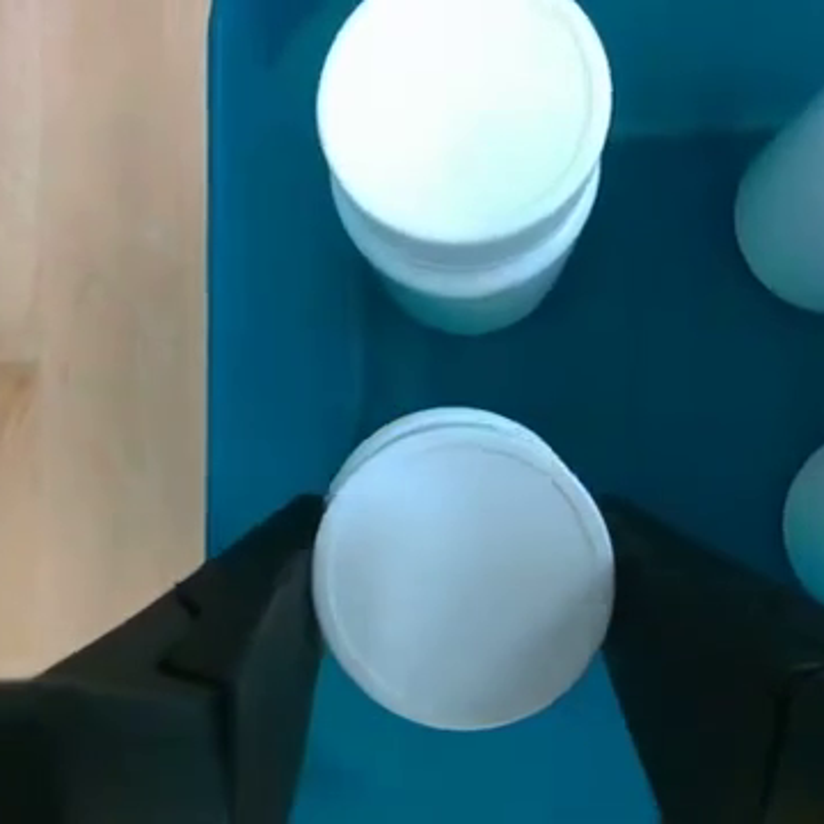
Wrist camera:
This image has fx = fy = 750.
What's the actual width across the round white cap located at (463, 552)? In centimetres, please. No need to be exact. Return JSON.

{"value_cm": 4}

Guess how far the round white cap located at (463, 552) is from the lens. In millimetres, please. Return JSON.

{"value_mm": 90}

